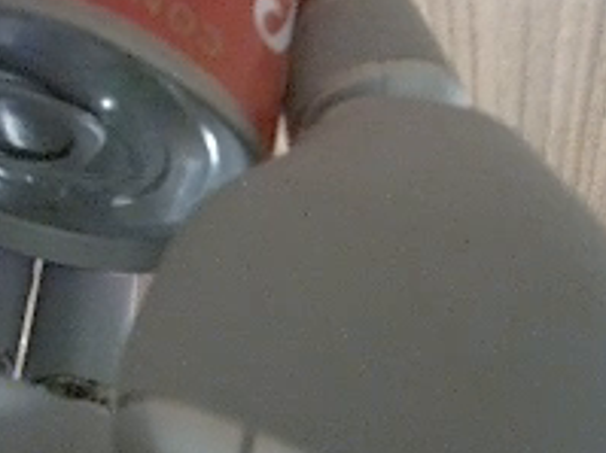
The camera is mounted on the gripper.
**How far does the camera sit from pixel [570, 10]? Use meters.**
Roughly 0.213 meters from the viewpoint.

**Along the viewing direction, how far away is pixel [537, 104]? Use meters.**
Approximately 0.248 meters.

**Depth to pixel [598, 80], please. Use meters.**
Roughly 0.239 meters.

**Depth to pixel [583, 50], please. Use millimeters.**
That's 228 millimeters.

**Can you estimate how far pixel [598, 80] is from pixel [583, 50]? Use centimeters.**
Roughly 1.5 centimeters.

